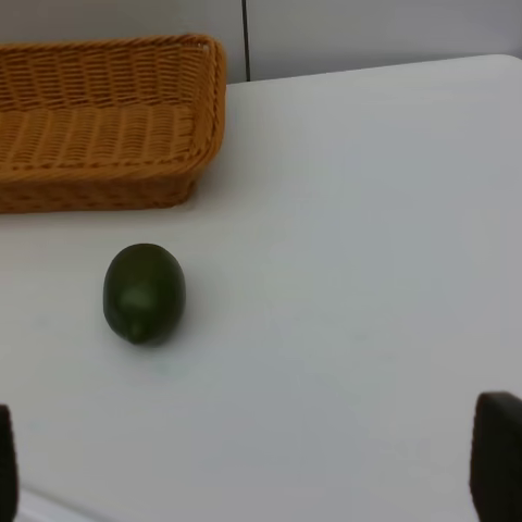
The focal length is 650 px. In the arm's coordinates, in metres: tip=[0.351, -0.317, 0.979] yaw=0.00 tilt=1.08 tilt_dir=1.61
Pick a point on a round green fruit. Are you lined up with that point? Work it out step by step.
Round green fruit: at (144, 291)
Where the gripper would land, going straight down: below the image
Error right in the image ≈ -0.068 m
Error up in the image ≈ 0.199 m
Image right, in the arm's axes = (cos(yaw), sin(yaw)) = (cos(0.00), sin(0.00)) = (1.000, 0.000)
Image up, in the arm's axes = (-sin(yaw), cos(yaw)) = (0.000, 1.000)
Move = error right × image right + error up × image up = -0.068 × (1.000, 0.000) + 0.199 × (0.000, 1.000) = (-0.068, 0.199) m
Goal = tip + move = (0.351, -0.317) + (-0.068, 0.199) = (0.283, -0.118) m
Length of the move = √((-0.068)² + 0.199²) = 0.210 m
Lined up (within 0.02 m)? 0.210 ≥ 0.02, so no
